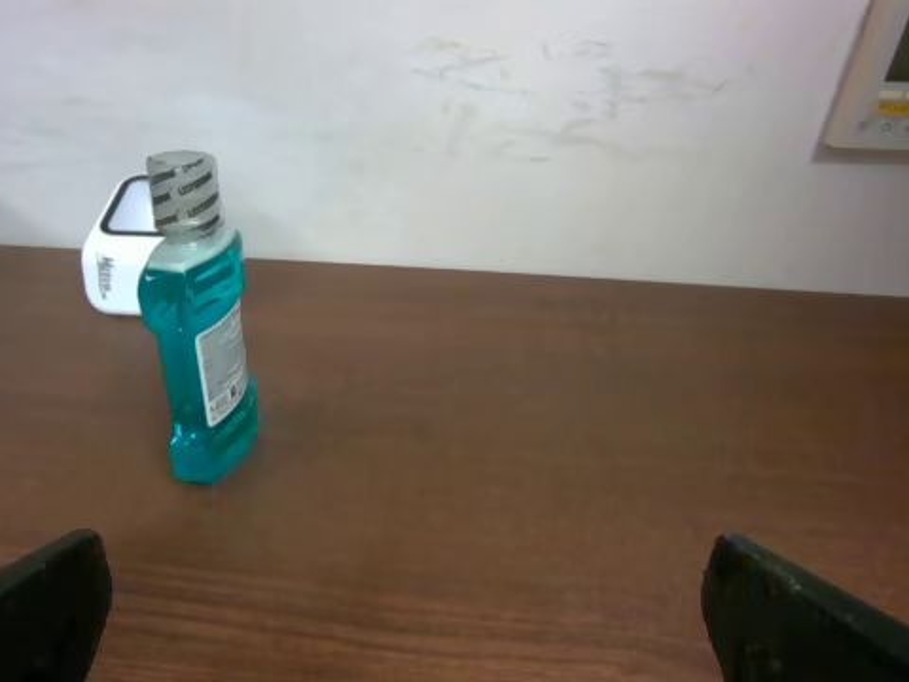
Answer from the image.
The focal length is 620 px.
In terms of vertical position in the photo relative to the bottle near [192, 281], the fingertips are further down.
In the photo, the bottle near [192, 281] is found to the left of the gripper.
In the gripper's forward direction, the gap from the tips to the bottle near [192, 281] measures 20 centimeters.
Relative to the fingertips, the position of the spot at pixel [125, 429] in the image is higher.
